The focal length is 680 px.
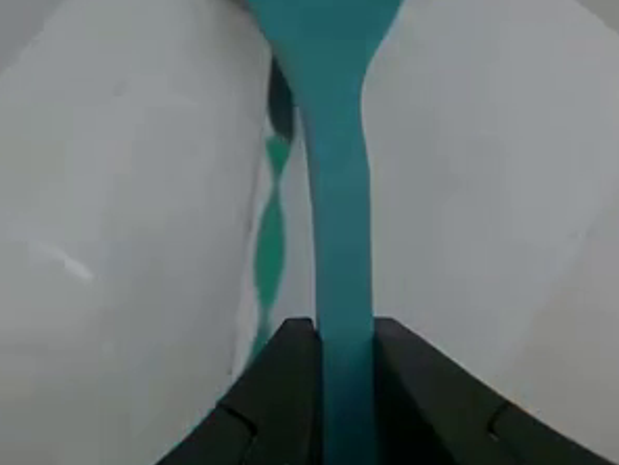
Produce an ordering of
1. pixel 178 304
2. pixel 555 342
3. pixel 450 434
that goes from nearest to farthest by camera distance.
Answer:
1. pixel 450 434
2. pixel 178 304
3. pixel 555 342

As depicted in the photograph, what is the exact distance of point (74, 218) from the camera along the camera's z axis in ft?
0.430

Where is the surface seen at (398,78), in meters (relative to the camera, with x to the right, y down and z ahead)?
(0.019, -0.033, 0.145)

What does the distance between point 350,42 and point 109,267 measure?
0.063 meters

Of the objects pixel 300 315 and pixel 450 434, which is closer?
pixel 450 434

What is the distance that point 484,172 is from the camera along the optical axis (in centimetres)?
14.7

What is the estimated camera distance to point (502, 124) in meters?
0.149

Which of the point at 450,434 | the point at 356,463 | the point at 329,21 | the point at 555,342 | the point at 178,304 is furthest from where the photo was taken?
the point at 555,342

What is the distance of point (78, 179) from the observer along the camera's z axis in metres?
0.132

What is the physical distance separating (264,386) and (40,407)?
69 millimetres

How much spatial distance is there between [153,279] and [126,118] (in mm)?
33

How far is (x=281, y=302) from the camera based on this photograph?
13.5 centimetres

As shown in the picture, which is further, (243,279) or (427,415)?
(243,279)

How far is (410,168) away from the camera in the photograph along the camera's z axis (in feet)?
0.474

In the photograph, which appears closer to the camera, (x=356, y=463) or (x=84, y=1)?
(x=356, y=463)

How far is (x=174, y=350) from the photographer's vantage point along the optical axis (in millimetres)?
132

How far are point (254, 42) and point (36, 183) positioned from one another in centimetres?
5.2

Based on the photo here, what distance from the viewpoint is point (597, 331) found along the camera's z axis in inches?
6.13

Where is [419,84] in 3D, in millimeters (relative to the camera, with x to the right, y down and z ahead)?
(23, -32, 146)

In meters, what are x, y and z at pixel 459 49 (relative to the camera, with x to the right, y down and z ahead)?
(0.032, -0.040, 0.148)

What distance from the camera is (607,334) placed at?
0.156 m

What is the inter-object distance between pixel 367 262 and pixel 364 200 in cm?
1.0

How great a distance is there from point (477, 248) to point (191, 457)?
9.6 cm
